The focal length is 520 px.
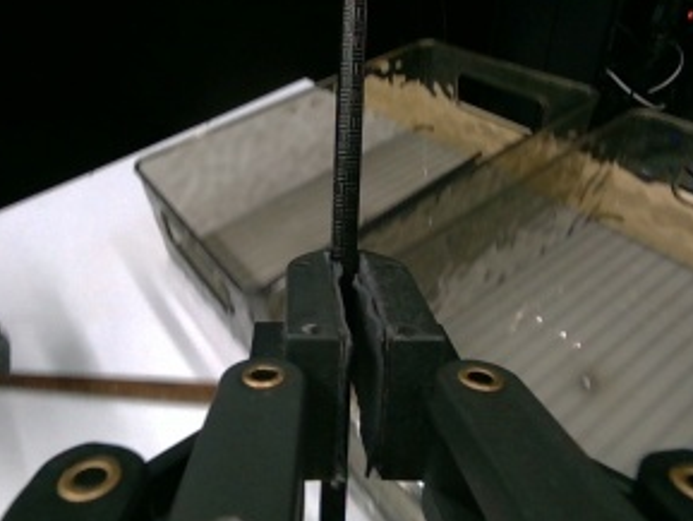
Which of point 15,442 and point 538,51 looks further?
point 538,51

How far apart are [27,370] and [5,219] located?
0.601 feet

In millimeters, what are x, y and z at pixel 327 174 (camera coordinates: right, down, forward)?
(-17, -71, 428)

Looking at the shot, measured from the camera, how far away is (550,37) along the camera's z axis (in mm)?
1249

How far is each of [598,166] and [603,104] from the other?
4.071 ft

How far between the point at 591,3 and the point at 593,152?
3.403ft

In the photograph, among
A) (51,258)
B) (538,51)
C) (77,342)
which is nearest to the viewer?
(77,342)

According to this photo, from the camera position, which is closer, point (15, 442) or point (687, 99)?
point (15, 442)

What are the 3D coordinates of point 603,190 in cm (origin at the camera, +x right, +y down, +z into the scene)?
(16.3, -4.5, 35.3)

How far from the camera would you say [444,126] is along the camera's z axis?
1.486 feet

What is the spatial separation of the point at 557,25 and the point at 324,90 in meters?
1.049

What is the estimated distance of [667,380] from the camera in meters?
0.275

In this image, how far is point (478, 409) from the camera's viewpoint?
0.065 m

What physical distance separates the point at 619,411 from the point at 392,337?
0.772ft

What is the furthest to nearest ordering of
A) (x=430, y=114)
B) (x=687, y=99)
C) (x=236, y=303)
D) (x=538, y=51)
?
(x=687, y=99)
(x=538, y=51)
(x=430, y=114)
(x=236, y=303)

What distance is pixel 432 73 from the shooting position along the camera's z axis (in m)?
0.436

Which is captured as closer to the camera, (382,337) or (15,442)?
(382,337)

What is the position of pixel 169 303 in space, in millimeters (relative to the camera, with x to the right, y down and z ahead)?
(-118, 29, 336)

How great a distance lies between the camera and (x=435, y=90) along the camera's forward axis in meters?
0.444

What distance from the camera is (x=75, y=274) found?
0.362m

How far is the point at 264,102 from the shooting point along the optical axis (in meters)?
0.535

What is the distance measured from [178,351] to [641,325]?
0.856ft

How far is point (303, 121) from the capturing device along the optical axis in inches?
15.38
